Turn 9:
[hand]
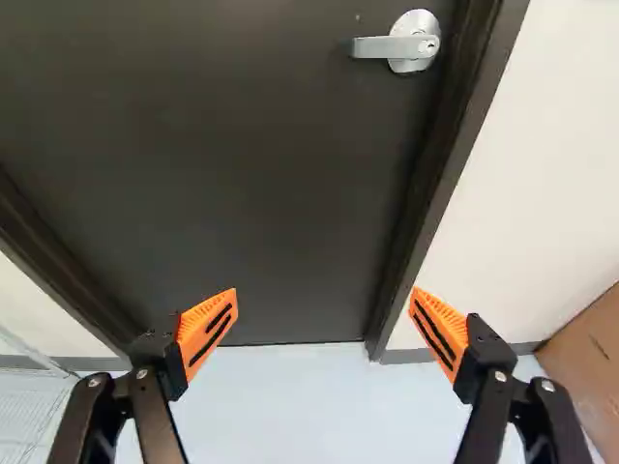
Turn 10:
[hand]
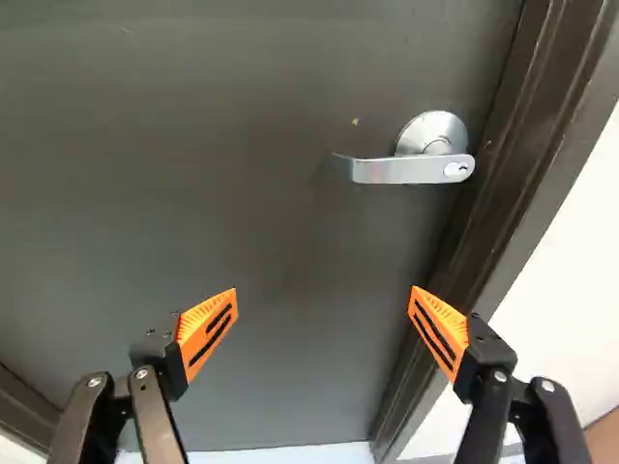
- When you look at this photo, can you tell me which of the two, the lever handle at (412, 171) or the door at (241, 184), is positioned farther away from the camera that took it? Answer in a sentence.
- The more distant is the door.
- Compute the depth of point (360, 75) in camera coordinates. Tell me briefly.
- Approximately 23.6 cm.
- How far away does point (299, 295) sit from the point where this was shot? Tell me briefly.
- Close to 40.0 cm.
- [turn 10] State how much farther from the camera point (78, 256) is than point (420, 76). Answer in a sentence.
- It's 9.6 cm deeper.
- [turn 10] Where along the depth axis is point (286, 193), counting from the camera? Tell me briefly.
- Approximately 30.1 cm.
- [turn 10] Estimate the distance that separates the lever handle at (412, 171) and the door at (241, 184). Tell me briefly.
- approx 20.0 cm
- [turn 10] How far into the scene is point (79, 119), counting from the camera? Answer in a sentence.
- Its depth is about 24.1 cm.
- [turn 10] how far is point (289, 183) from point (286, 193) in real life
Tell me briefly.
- About 1.5 cm apart.
